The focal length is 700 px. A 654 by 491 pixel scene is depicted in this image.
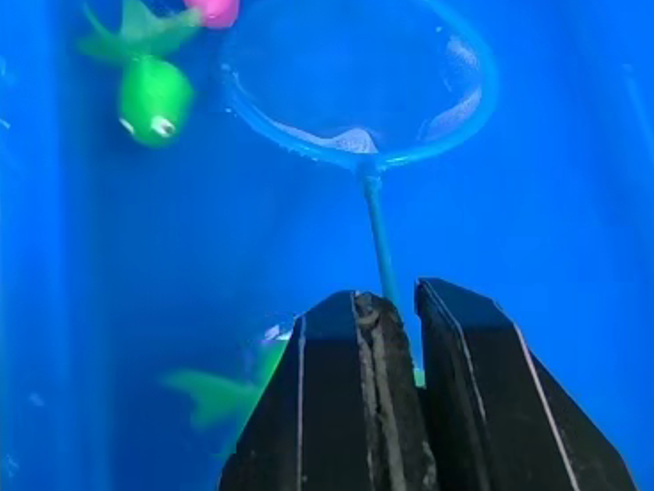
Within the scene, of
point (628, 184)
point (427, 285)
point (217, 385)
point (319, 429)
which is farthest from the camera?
point (628, 184)

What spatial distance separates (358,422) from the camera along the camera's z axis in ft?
0.211

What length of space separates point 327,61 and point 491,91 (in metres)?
0.045

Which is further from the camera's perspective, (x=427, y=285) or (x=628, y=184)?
(x=628, y=184)

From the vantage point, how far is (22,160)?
101 mm

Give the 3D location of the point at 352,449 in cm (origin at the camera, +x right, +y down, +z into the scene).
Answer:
(0.2, 1.8, 6.2)

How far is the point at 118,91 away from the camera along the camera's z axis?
0.176 meters

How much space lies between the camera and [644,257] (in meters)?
0.203

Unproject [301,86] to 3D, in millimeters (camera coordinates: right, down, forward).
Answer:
(-6, -39, 174)

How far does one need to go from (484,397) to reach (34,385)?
2.34 inches

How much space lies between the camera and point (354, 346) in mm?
75

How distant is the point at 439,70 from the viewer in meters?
0.186

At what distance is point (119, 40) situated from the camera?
6.96 inches

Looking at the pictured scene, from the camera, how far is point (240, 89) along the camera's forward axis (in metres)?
0.169

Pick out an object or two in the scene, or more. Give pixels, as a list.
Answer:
- net (359, 70)

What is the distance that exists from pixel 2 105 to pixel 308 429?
2.78 inches

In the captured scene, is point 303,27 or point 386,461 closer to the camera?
point 386,461

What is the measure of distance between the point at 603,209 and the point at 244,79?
4.44 inches
